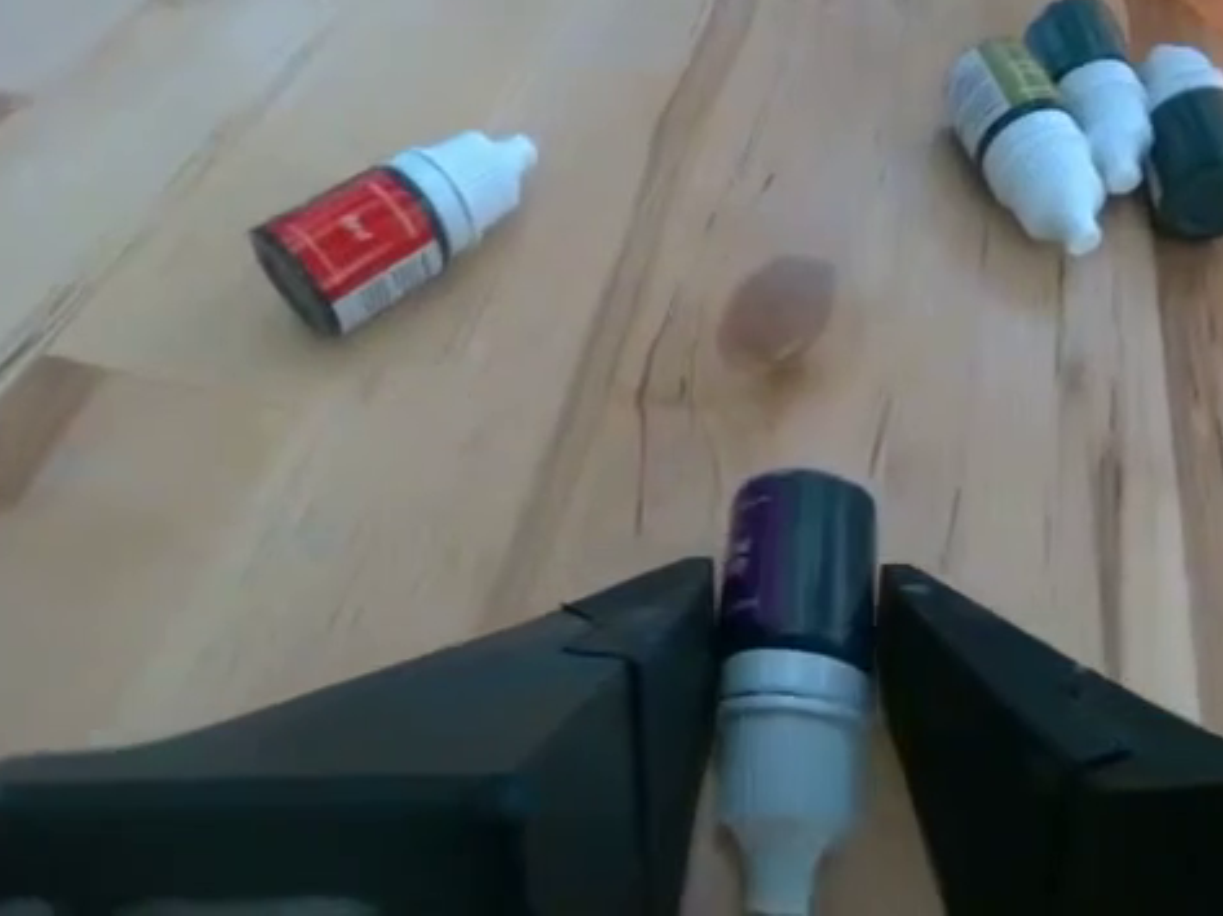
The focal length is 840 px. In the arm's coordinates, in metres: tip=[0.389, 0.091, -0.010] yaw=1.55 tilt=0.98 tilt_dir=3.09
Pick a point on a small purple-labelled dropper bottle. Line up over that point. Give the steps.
Small purple-labelled dropper bottle: pixel (795, 606)
Going straight down, the gripper lands at: (810, 596)
Error right in the image ≈ -0.004 m
Error up in the image ≈ -0.007 m
Image right, in the arm's axes = (cos(yaw), sin(yaw)) = (cos(1.55), sin(1.55)) = (0.021, 1.000)
Image up, in the arm's axes = (-sin(yaw), cos(yaw)) = (-1.000, 0.021)
Move = error right * image right + error up * image up = -0.004 * (0.021, 1.000) + (-0.007) * (-1.000, 0.021) = (0.007, -0.004) m
Goal = tip + move = (0.389, 0.091) + (0.007, -0.004) = (0.396, 0.087) m
Length of the move = sqrt(0.007^2 + (-0.004)^2) = 0.008 m
Lined up before moving (within 0.02 m)? 0.008 < 0.02, so yes
